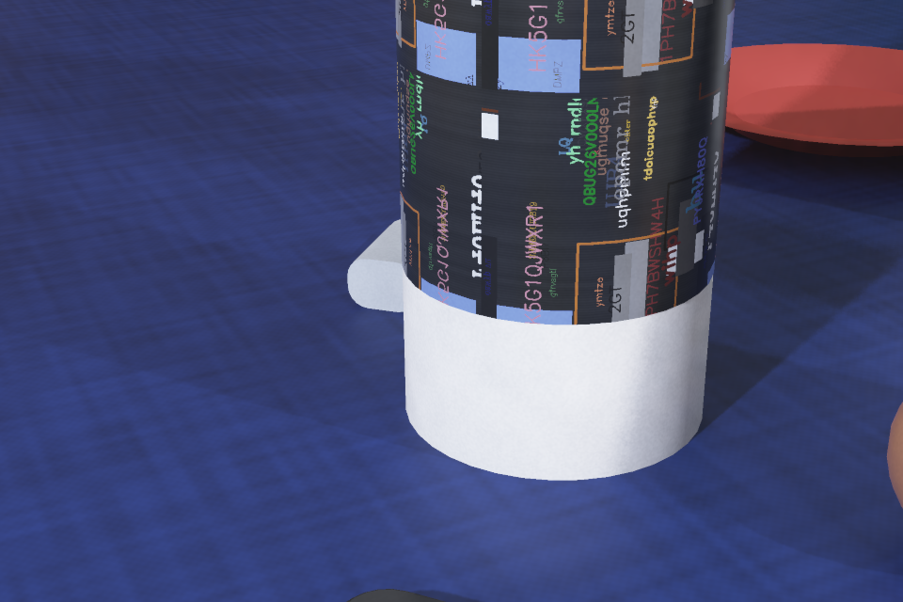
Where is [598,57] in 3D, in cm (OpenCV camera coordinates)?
(3.0, -4.9, 27.4)

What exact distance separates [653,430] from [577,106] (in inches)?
3.26

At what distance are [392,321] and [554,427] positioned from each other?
97mm

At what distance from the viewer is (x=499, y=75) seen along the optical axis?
27.8 cm

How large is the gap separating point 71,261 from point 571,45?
22.4 centimetres

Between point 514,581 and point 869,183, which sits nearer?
point 514,581

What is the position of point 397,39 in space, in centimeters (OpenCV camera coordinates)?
(-1.2, -5.9, 30.5)

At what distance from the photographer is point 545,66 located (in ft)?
0.901

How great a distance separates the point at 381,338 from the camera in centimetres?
38.4

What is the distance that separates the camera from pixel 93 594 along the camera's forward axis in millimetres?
277

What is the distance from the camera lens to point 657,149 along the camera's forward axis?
0.286 m

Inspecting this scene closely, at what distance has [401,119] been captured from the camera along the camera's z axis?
0.310 m

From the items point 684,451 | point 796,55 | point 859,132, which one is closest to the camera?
point 684,451

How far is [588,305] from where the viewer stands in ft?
0.972

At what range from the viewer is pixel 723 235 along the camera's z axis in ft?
1.488

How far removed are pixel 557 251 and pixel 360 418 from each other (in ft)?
0.261

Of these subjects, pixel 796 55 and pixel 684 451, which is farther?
pixel 796 55

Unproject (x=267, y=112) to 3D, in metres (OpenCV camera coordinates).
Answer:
(-0.080, -0.082, 0.589)

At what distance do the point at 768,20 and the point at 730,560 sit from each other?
51.6 centimetres

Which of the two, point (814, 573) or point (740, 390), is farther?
point (740, 390)

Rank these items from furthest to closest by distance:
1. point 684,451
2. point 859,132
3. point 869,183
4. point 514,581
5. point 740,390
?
point 859,132
point 869,183
point 740,390
point 684,451
point 514,581

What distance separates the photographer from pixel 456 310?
1.007ft

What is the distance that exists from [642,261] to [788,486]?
0.212 ft
